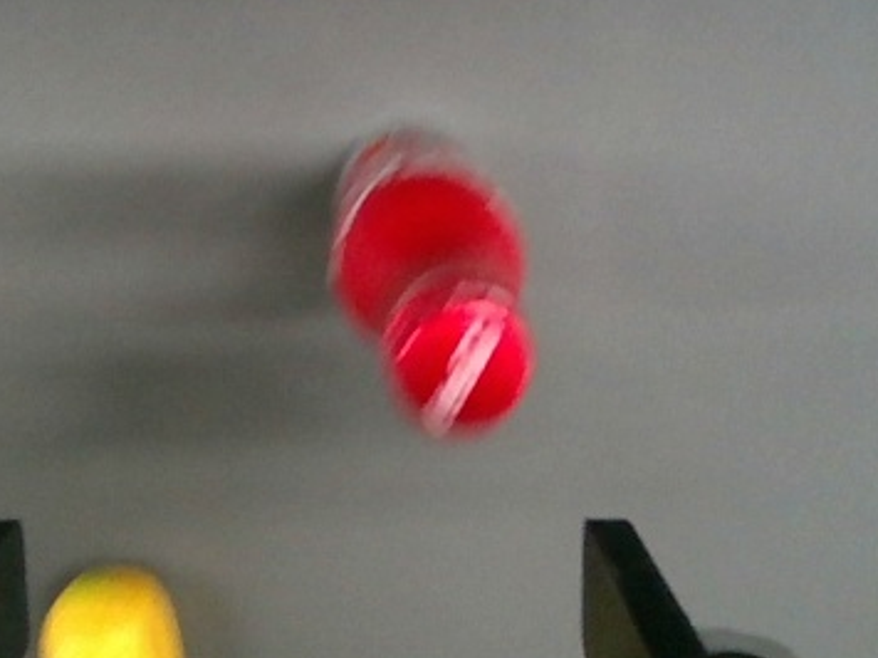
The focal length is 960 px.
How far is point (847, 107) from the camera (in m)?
0.351
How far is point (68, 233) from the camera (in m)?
0.350
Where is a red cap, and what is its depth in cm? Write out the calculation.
Pixel: (458, 347)
Edges: (439, 291), (485, 427)
Apparent size = √((485 - 439)² + (427 - 291)²) = 144 px
True size ≈ 2.7 cm
Distance = focal length × true size / apparent size = 960 × 2.7 / 144 = 18.0 cm
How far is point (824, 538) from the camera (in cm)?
38.5
